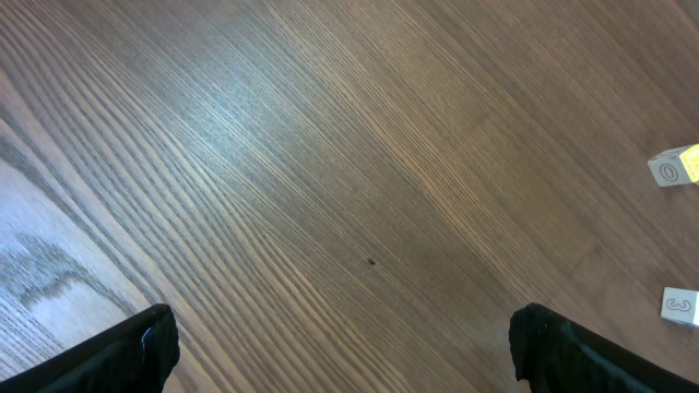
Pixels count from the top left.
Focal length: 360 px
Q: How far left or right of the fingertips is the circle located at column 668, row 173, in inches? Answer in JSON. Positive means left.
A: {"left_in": -12}
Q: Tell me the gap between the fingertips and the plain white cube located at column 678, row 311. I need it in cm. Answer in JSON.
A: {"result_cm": 40}
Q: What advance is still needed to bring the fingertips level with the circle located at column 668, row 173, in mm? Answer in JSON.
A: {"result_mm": 254}
